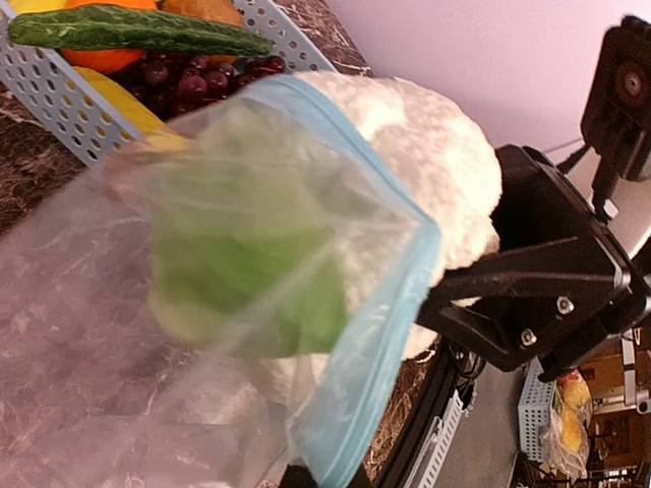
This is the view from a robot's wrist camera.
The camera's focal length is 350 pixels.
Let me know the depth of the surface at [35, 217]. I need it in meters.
0.171m
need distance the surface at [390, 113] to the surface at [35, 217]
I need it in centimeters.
21.5cm
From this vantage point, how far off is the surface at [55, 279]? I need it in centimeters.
17.3cm
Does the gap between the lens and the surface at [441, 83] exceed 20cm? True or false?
true
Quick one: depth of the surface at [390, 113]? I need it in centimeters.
9.1cm
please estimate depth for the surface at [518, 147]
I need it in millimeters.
139mm
